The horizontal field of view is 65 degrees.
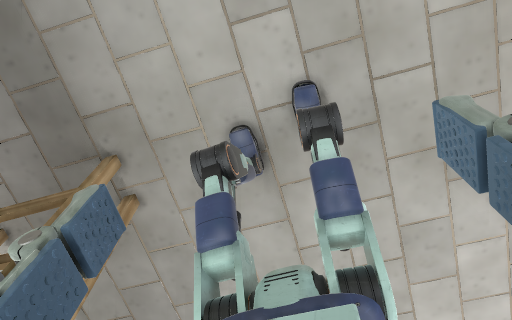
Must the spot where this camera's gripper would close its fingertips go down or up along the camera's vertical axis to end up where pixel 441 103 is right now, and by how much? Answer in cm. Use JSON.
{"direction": "up", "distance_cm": 2.5}

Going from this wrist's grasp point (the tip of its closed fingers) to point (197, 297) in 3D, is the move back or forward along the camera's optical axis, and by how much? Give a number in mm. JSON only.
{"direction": "forward", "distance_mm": 570}

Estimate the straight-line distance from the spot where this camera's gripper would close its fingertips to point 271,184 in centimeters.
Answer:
134.1

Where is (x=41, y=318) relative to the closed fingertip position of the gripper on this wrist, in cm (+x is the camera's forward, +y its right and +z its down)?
(-4.8, -7.0, 4.4)

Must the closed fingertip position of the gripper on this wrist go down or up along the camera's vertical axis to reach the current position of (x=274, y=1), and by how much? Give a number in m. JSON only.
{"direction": "up", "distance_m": 0.494}

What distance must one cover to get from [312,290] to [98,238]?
0.551 metres

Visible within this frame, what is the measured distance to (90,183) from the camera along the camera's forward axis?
126.2cm

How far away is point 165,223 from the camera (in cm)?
159.0

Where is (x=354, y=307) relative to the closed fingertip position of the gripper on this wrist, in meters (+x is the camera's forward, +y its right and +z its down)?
(0.328, 0.117, 0.179)

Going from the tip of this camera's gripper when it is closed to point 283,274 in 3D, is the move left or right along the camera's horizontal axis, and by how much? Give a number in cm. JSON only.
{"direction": "right", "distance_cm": 4.3}

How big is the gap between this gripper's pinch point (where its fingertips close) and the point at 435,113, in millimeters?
70

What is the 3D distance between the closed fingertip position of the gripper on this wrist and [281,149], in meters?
1.281

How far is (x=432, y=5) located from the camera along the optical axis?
4.062 feet

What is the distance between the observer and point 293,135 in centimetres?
142.5

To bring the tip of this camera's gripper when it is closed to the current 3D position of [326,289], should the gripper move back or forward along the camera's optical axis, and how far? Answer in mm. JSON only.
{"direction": "forward", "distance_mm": 513}

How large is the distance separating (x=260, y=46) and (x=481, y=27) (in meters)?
0.695

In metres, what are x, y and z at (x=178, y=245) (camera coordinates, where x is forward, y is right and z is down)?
(1.634, -0.315, 0.347)

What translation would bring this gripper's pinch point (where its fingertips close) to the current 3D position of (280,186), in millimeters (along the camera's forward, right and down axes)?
(1340, 87, 96)

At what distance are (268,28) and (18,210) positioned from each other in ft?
3.206

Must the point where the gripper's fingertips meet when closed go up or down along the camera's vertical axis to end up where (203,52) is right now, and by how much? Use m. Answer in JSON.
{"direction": "up", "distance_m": 0.355}
